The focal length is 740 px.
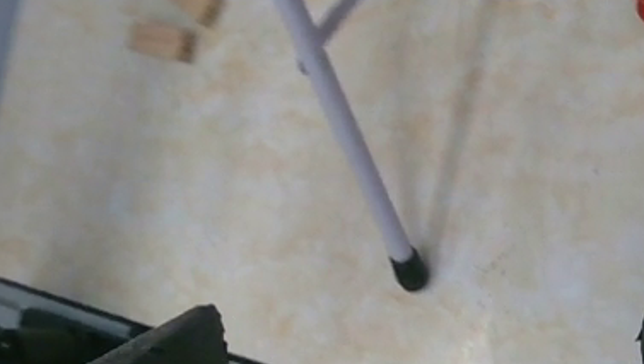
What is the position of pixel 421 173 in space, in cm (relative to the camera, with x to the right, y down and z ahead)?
(6.4, -0.5, 47.1)

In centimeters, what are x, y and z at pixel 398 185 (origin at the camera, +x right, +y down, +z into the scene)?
(5.1, 0.2, 48.1)

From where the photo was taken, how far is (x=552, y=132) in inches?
16.29

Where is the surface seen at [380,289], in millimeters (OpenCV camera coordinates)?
(39, 69, 475)

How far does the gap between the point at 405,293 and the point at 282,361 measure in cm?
11.2

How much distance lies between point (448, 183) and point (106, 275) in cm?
34.7

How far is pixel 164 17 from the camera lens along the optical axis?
2.249ft

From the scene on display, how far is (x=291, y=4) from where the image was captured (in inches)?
13.97

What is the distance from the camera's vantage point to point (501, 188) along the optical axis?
430 millimetres

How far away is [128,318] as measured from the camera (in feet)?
2.10

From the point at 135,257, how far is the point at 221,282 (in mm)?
109

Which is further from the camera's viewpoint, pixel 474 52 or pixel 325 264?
pixel 325 264

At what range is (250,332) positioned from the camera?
54.6 centimetres

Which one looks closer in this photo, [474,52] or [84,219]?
[474,52]

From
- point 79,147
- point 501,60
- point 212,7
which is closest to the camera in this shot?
point 501,60

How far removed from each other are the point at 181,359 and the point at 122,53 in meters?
0.63

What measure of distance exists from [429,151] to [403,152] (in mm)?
20

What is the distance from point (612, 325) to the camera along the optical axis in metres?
0.37

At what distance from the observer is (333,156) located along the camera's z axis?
52.2 cm

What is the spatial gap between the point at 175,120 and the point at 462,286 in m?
0.31

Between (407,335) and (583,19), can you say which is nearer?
(583,19)

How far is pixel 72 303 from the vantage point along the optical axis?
27.42 inches

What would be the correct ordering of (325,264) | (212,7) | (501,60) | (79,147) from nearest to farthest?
(501,60) → (325,264) → (212,7) → (79,147)
